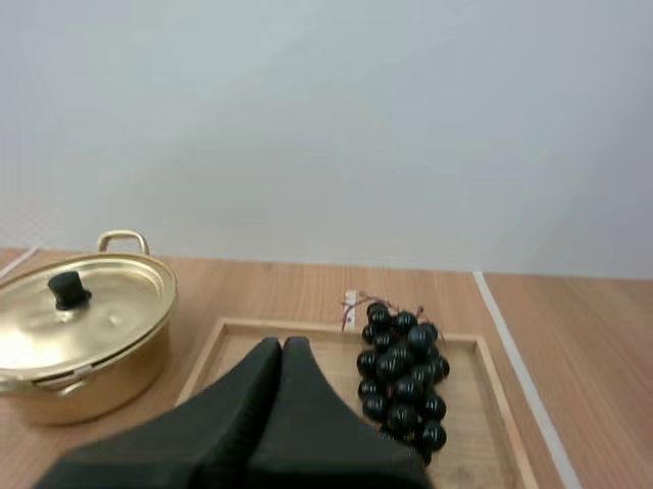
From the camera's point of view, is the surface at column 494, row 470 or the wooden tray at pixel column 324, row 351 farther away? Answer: wooden tray at pixel column 324, row 351
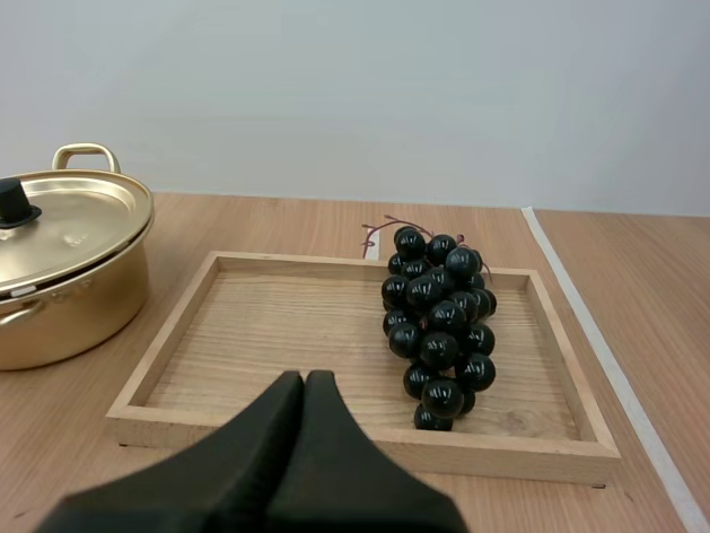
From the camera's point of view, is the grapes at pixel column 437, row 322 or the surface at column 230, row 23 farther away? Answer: surface at column 230, row 23
